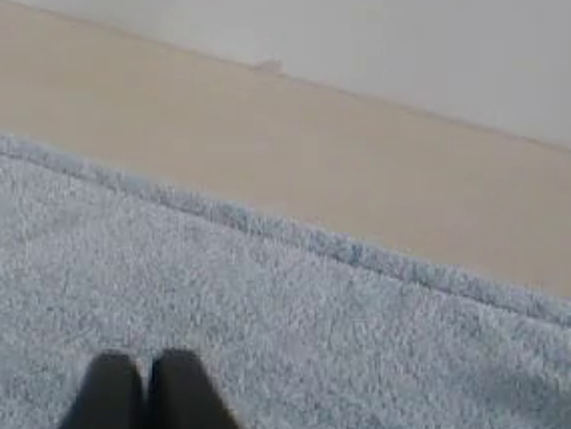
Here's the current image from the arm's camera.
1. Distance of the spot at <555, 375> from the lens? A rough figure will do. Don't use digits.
Forty-seven centimetres.
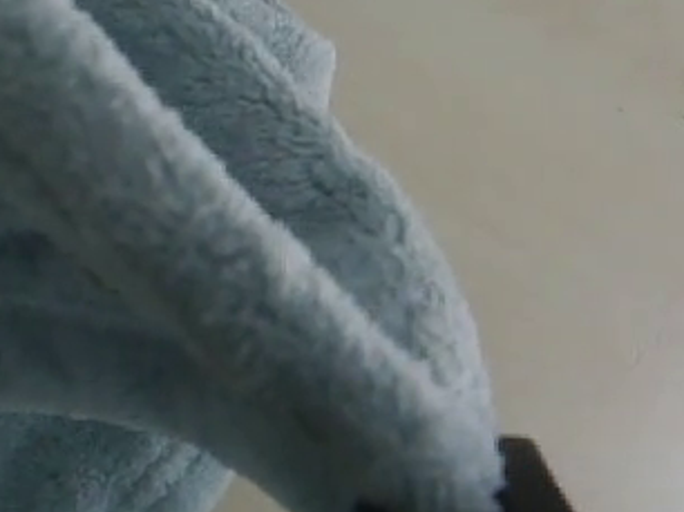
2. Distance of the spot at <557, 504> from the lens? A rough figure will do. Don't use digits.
Ten centimetres.
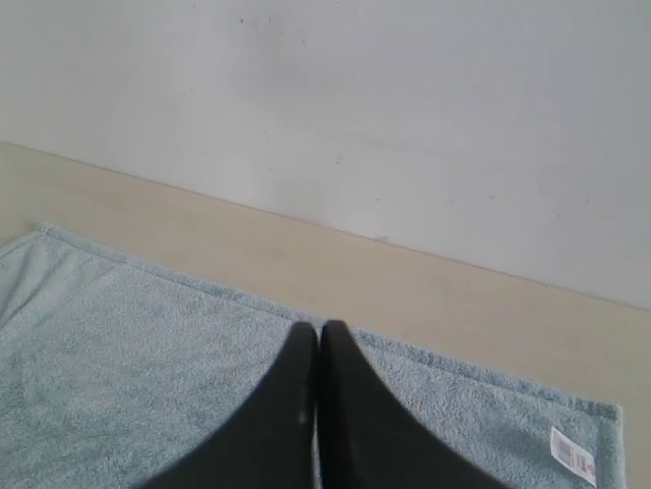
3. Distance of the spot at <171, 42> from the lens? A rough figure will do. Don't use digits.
Sixty-eight centimetres.
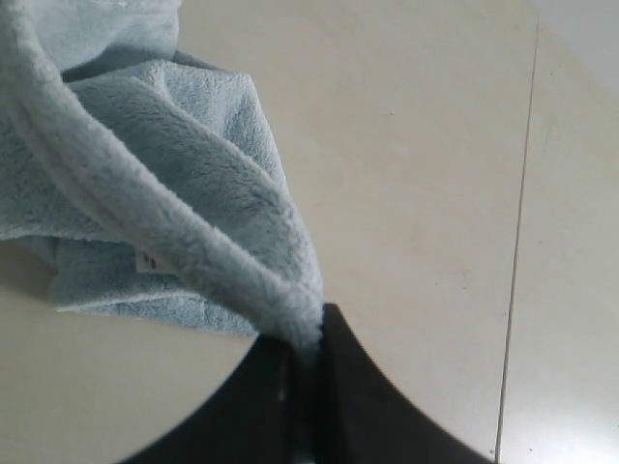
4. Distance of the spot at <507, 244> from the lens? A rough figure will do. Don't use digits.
Forty-seven centimetres.
